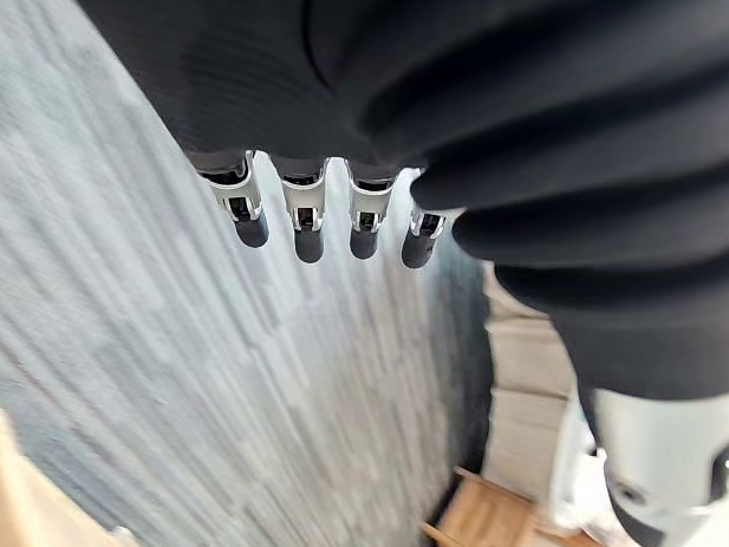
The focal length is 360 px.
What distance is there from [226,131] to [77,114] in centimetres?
59.1

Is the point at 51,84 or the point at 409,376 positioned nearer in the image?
the point at 51,84

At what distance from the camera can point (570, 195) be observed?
62mm

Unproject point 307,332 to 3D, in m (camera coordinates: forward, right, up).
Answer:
(0.882, -0.141, -0.148)

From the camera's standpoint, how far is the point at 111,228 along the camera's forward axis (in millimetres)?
558

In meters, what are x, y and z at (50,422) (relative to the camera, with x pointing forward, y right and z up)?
(0.527, -0.462, -0.220)

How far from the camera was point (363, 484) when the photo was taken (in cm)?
112.8

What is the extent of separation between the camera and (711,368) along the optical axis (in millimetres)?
89

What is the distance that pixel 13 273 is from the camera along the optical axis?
0.48 metres

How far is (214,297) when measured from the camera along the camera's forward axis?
70.0 centimetres

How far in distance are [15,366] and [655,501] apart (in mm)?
698

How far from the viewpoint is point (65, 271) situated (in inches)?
20.58

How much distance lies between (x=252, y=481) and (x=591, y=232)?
0.97 metres

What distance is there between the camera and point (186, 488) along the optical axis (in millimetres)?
718

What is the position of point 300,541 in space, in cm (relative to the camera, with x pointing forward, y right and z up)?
(97.0, -17.9, -75.0)

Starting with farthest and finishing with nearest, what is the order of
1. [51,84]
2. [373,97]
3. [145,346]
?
[145,346] → [51,84] → [373,97]

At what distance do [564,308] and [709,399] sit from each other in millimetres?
60

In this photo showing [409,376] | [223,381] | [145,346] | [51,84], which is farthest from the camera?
[409,376]

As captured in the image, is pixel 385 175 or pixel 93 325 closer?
pixel 385 175

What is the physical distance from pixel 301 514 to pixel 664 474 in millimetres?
1052

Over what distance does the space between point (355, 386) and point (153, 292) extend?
605 mm

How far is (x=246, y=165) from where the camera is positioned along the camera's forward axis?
12.5 centimetres

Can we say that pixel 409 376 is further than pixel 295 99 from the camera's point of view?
Yes
